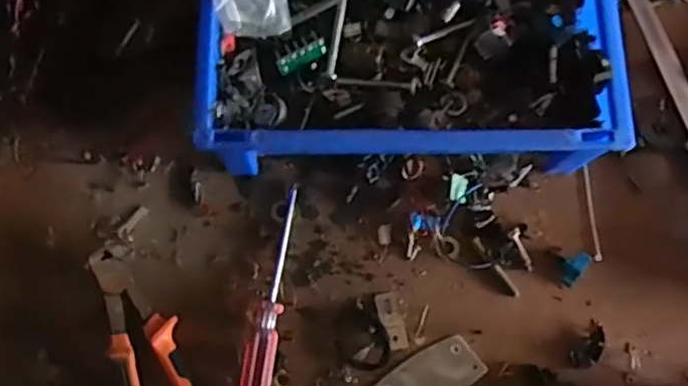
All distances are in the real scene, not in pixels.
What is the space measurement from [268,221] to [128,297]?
0.123 metres

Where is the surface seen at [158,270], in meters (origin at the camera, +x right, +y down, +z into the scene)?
(-0.146, 0.061, 0.504)

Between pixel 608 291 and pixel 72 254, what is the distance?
426 millimetres

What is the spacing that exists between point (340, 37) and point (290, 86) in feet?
0.180

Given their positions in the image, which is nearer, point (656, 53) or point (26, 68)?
point (26, 68)

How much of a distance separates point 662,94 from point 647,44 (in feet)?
0.146

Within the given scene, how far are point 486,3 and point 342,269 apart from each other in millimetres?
237

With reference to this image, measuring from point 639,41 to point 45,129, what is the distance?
0.492 m

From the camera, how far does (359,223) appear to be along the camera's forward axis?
0.523 m

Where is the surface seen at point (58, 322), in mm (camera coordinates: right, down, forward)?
(-219, 99, 489)

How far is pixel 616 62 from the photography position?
0.469 meters

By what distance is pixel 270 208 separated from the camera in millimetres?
523

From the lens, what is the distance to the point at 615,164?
53.4cm

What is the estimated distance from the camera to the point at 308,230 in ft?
1.721

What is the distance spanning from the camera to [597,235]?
0.529 m

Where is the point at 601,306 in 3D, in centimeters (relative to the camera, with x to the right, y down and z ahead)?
(20.3, 9.0, 51.5)

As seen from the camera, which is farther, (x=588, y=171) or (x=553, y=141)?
(x=588, y=171)

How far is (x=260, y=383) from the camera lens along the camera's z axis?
1.560ft

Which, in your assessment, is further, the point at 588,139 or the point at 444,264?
the point at 444,264

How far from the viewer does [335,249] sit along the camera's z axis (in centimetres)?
52.1

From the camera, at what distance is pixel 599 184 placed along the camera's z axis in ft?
1.748
